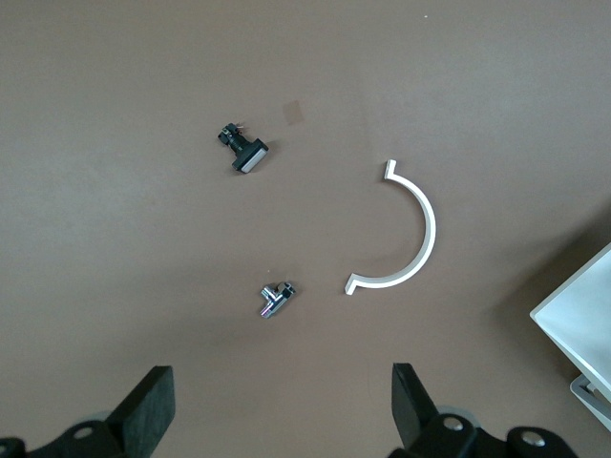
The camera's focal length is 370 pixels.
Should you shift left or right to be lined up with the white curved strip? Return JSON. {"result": "right"}
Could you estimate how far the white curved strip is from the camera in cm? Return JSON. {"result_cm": 52.3}
